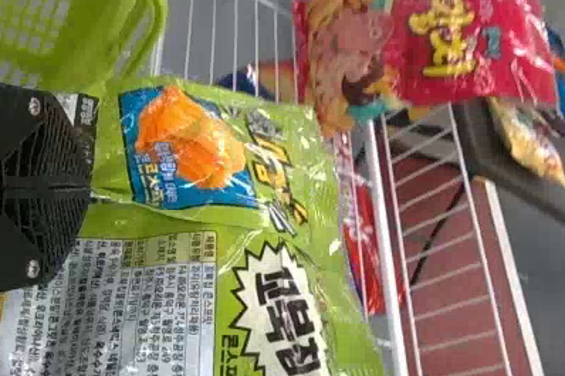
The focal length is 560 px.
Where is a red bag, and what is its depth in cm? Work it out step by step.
Pixel: (445, 30)
Endpoints: (298, 56), (543, 22)
Span in pixels = √((543 - 298)² + (56 - 22)²) = 247 px
Real span ≈ 21.8 cm
Depth = focal length · real span / span in pixels = 560 · 21.8 / 247 = 49.4 cm
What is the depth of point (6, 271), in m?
0.136
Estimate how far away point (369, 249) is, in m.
0.525
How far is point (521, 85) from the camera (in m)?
0.447
